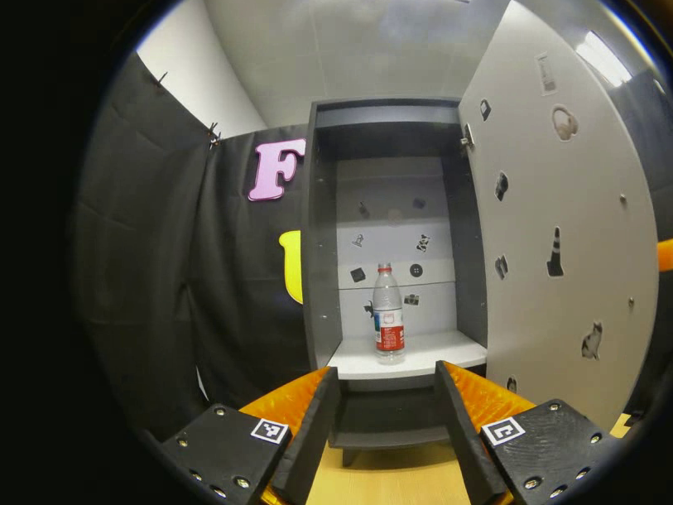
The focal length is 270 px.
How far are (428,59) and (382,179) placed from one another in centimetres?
211.3

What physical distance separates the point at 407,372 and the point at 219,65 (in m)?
2.931

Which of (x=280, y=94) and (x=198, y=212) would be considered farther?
(x=280, y=94)

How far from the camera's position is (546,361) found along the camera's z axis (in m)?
0.224

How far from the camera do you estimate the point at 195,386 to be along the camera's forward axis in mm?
930

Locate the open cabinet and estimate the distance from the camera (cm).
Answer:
[322,269], 57.2 cm

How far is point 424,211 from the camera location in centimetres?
74.2

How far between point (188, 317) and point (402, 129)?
3.872 ft

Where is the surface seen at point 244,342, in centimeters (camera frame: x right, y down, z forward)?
(-37.6, 39.9, 94.6)

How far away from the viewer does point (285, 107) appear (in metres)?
2.632

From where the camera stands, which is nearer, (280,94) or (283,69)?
(283,69)

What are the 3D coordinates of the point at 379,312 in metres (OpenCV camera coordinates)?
(0.079, 0.131, 0.488)

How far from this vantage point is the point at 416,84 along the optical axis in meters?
2.066

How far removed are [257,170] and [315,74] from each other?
1892mm

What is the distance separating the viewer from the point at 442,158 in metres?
0.728

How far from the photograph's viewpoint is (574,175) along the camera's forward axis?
17.2 centimetres

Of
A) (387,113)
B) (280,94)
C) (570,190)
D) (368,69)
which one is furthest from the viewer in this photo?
(280,94)

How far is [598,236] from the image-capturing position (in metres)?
0.149

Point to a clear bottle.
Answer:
(388,314)
